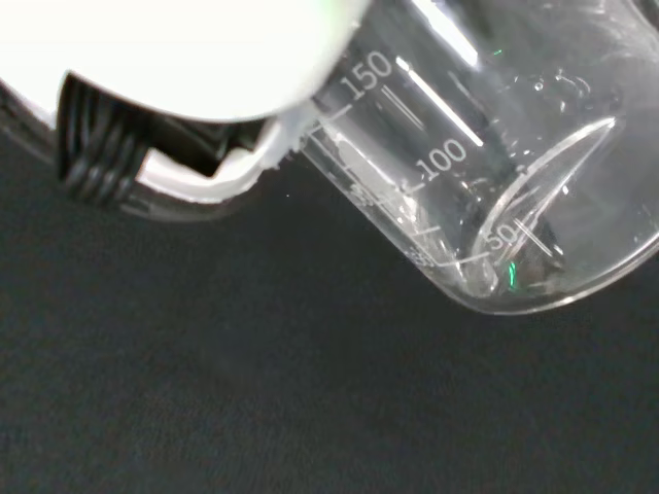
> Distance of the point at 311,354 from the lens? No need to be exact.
0.25 m
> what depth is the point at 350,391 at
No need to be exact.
0.25 m
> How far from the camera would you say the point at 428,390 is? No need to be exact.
0.25 m
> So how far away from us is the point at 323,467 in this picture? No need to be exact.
0.25 m
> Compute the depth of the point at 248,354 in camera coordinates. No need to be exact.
0.25 m
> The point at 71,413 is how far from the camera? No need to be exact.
0.24 m
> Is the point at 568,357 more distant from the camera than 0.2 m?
yep
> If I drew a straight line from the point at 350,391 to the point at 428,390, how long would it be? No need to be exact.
0.03 m
